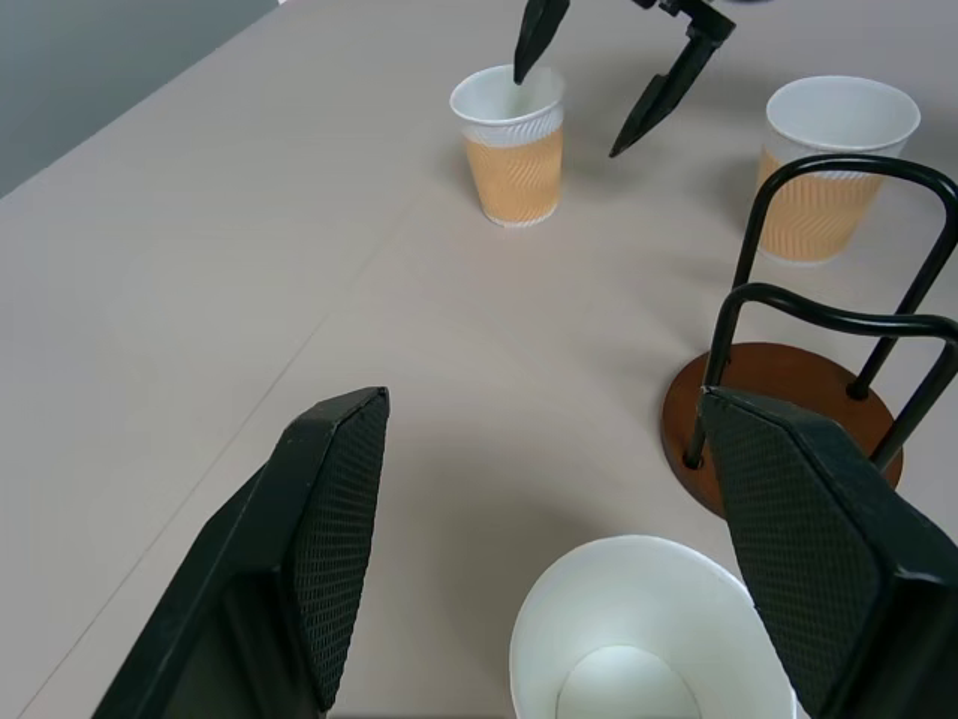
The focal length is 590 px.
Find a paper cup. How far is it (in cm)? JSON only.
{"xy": [514, 120], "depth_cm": 34.1}
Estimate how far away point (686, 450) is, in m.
0.27
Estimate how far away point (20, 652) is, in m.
0.27
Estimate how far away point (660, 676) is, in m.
0.22
